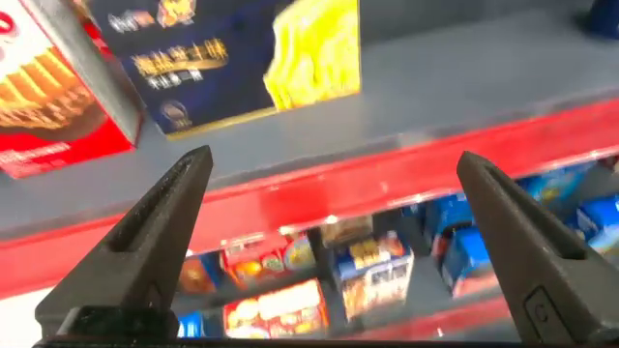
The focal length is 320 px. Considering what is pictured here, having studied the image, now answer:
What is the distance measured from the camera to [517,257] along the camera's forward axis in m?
0.085

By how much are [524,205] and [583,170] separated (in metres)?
0.567

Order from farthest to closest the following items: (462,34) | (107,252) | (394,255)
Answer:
1. (394,255)
2. (462,34)
3. (107,252)

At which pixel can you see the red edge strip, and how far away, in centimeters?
(387, 179), 21.9 centimeters

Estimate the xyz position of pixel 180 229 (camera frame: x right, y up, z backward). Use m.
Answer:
(-0.038, -0.015, -0.094)

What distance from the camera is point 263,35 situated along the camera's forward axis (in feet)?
0.681

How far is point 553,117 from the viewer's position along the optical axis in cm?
22.0

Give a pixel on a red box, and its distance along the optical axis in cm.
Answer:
(48, 98), 20.5 cm

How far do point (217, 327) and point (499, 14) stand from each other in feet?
1.816

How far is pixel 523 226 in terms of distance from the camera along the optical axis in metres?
0.084

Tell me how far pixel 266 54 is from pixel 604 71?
25.6cm

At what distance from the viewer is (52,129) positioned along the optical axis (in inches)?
8.72

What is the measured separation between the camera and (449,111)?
23.2 centimetres

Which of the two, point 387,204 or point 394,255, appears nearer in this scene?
point 387,204

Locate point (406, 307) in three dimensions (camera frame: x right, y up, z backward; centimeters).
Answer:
(16.0, -21.3, -52.0)

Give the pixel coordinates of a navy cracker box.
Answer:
[242,58]

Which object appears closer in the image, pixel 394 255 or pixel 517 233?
pixel 517 233

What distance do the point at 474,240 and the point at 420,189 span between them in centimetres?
28.8

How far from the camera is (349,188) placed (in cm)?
21.9

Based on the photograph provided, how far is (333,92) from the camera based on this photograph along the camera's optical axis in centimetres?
25.2
